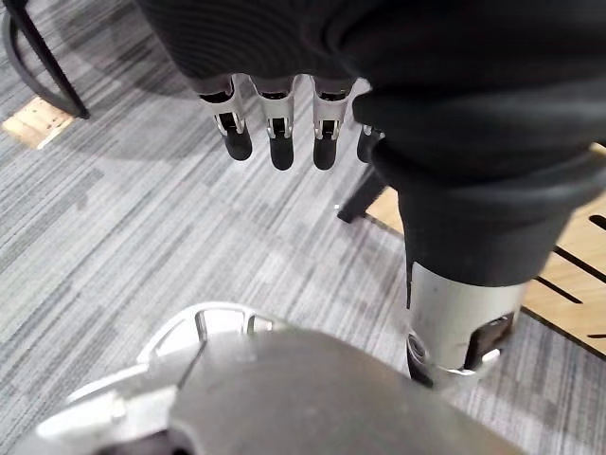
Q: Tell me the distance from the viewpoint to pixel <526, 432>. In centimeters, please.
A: 48.2 centimeters from the camera.
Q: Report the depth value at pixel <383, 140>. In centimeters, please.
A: Close to 6.9 centimeters.
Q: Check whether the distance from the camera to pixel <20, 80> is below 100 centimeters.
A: Yes
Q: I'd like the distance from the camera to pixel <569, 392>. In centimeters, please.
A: It's about 51.1 centimeters away.
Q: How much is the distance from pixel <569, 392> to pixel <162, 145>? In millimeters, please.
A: ~909 millimeters
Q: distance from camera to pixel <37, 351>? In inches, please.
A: Approximately 17.4 inches.
